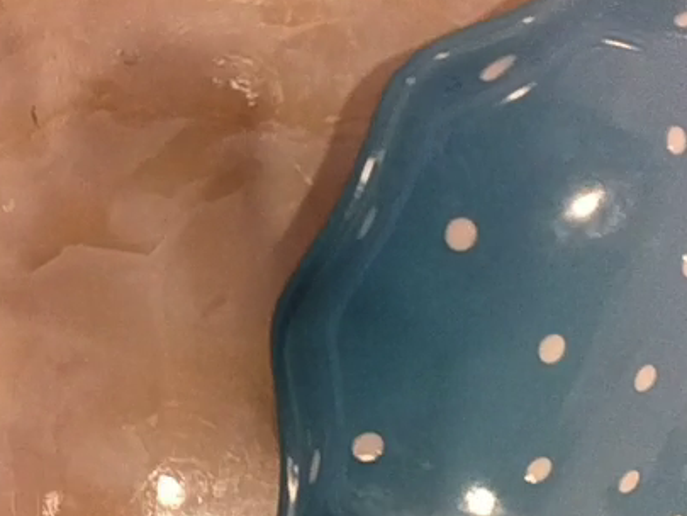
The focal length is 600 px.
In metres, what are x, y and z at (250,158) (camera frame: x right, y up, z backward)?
(-0.019, 0.020, -0.121)

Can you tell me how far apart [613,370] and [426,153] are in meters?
0.075

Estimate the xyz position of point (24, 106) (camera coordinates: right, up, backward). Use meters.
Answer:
(-0.064, 0.032, -0.108)

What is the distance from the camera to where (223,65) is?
0.116m

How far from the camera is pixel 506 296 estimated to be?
0.133 m

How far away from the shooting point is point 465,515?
14.5 cm

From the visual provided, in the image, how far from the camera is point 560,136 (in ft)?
0.421

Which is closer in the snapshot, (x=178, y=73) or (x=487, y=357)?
(x=178, y=73)

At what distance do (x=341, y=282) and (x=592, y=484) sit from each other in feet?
0.309

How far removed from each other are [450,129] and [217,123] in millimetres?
49

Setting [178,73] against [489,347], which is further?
[489,347]

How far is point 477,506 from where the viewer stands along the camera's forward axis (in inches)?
5.70

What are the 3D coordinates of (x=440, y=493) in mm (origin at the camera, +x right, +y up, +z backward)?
(25, -59, -142)

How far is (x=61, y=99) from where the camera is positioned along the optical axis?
10.9 cm

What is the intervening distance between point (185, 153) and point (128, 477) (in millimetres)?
76

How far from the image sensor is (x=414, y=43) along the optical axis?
12.4cm

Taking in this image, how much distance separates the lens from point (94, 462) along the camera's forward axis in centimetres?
12.6

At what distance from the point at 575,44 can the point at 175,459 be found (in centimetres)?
13.2

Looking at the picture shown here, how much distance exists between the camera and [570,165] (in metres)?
0.130

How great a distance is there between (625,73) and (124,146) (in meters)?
0.114
